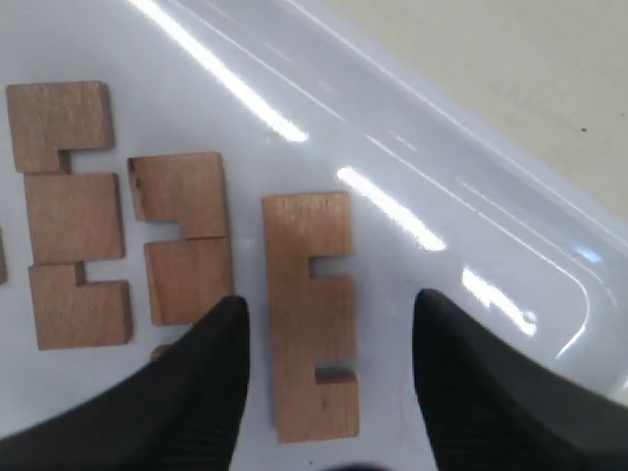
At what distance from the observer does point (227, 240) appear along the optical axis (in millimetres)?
145

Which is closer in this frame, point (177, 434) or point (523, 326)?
point (177, 434)

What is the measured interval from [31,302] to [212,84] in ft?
0.28

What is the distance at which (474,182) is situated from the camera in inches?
5.79

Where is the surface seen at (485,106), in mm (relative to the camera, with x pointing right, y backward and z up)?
(52, -146, 33)

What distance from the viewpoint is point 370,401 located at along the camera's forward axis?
0.15 meters

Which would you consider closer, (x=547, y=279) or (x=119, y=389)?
(x=119, y=389)

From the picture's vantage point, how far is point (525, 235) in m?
0.15

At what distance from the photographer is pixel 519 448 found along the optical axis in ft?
0.20

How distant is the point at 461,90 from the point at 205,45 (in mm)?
76

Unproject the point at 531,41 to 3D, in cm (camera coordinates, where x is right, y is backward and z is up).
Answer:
(6.5, -14.5, 5.2)

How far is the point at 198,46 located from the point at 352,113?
0.05 m

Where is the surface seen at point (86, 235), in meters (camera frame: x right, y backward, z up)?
(-0.066, -0.143, -0.006)

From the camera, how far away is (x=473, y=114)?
5.73 inches

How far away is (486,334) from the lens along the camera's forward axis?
9.3cm

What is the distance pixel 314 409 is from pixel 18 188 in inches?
4.35

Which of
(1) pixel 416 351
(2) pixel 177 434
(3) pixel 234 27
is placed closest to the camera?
(2) pixel 177 434

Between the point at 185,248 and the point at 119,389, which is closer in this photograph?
the point at 119,389

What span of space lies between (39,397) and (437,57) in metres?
0.16

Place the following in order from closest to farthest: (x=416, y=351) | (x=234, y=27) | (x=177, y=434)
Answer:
1. (x=177, y=434)
2. (x=416, y=351)
3. (x=234, y=27)

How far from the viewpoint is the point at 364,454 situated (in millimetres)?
157

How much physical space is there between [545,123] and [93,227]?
13.8 centimetres

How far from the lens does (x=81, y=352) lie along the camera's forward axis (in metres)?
0.15
